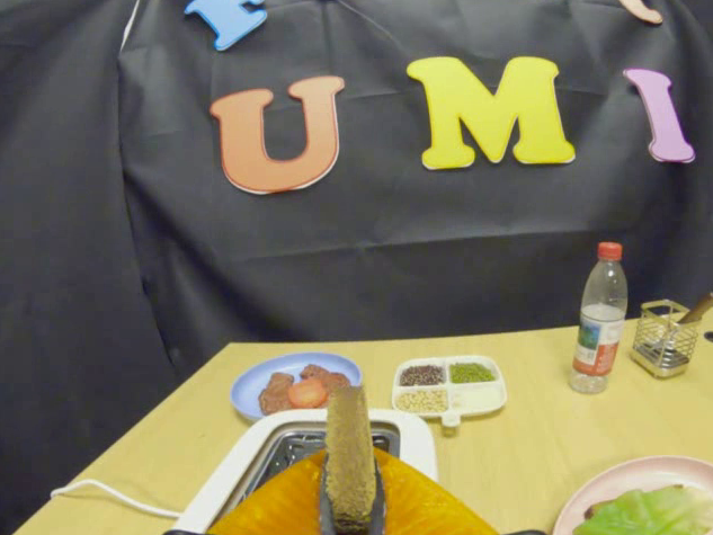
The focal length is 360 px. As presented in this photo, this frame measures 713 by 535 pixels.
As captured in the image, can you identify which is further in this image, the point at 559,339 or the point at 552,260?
the point at 552,260

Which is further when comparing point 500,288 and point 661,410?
point 500,288

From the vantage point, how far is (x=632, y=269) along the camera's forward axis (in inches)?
27.85

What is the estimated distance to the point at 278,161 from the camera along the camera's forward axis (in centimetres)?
76.4

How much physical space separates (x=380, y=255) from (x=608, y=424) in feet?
1.892

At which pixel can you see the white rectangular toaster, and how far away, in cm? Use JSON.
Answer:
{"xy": [232, 481], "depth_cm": 14.8}

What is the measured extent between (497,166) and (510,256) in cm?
22.8

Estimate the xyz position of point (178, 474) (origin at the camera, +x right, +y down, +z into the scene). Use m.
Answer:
(-0.223, 0.287, 0.334)

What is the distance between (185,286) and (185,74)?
2.063ft

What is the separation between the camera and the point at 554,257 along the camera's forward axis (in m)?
0.731

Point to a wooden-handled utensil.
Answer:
(702, 309)

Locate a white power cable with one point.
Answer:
(108,490)

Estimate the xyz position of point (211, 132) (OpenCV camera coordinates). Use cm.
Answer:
(-34.9, -37.7, 76.7)

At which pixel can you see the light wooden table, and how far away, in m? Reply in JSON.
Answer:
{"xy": [525, 453], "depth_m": 0.323}

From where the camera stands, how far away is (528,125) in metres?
0.688

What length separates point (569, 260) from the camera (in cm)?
72.8

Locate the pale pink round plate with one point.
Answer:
[654, 473]

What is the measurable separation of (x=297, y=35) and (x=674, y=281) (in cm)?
120.5

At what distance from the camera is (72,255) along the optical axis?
0.596 metres

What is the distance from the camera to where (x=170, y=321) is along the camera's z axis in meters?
0.817

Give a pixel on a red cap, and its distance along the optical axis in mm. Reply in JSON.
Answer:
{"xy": [611, 252], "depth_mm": 371}

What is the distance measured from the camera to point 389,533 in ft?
0.230
